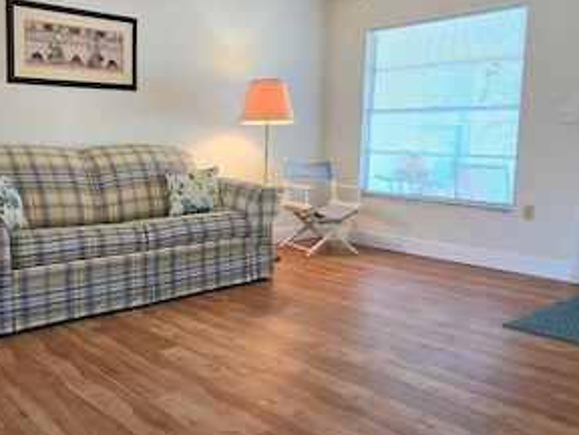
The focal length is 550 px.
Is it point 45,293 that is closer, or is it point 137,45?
point 45,293

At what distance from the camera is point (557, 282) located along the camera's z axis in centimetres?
443

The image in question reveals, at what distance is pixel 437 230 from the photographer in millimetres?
5056

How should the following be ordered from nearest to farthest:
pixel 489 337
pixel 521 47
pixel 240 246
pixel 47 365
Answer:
pixel 47 365 → pixel 489 337 → pixel 240 246 → pixel 521 47

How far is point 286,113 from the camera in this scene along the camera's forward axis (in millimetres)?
4339

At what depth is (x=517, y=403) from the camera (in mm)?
2361

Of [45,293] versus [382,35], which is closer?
[45,293]

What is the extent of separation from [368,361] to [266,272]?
1.36 m

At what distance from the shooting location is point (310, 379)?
2360mm

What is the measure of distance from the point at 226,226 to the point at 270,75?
6.55ft

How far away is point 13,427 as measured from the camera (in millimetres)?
1713

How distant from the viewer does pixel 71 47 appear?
11.2ft

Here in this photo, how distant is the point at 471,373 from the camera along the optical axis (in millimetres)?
2606

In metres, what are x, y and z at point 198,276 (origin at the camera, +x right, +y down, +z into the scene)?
(-0.58, 0.37, 3.38)

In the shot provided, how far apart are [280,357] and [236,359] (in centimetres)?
20

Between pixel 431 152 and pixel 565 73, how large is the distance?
1078mm

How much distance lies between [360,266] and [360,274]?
10.5 inches

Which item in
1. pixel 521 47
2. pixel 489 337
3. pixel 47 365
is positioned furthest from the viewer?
pixel 521 47

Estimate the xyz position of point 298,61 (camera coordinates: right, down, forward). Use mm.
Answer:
(44, -1454, 5258)

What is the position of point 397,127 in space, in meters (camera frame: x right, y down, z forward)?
(0.88, -0.80, 5.25)

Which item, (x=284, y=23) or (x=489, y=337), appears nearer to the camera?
(x=489, y=337)

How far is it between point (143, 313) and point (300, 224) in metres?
2.72

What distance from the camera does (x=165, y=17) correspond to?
4.03 meters
